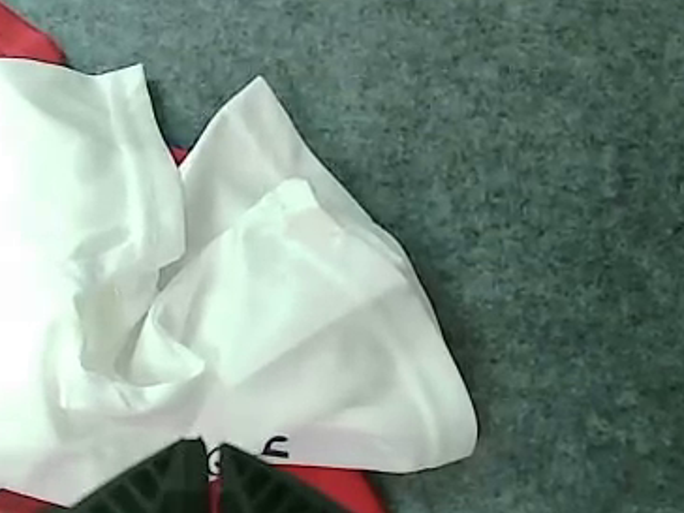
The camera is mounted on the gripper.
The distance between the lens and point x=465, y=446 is 11.2 inches.
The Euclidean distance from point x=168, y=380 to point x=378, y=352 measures 2.7 inches.
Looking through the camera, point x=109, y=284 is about 10.2 inches away.
